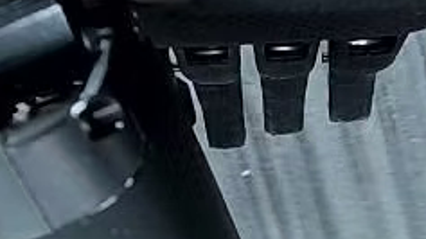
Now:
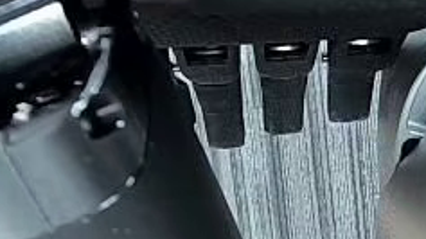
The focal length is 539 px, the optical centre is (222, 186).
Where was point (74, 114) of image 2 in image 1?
moved
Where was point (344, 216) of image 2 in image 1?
[378, 168]
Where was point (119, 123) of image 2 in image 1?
on the gripper
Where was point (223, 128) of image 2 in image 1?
on the gripper
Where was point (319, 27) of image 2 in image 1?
on the gripper
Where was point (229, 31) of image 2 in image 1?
on the gripper
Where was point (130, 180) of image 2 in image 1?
on the gripper
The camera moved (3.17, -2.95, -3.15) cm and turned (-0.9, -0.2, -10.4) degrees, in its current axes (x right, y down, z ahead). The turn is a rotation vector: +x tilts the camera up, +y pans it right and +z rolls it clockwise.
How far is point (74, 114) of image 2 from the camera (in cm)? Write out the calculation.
In image 1: it moved, so can't triangulate
Estimated depth ≈ 5.6 cm
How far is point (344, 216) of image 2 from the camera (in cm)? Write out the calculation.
In image 1: (378, 168)
Lens distortion: small
With the camera's turn undone = (378, 168) rotated by (0.9, 0.2, 10.4) degrees = (382, 188)
Disparity in x = 382 - 344 = 38 px
Pixels from centre = 382 - 222 = 160 px
Depth = (focal length × move right - pixels from centre × move ahead) / disparity = (539 × 3.17 - 160 × (-3.15)) / 38 = (1708.63 - (-504)) / 38 = 2212.63 / 38 = 58.2 cm
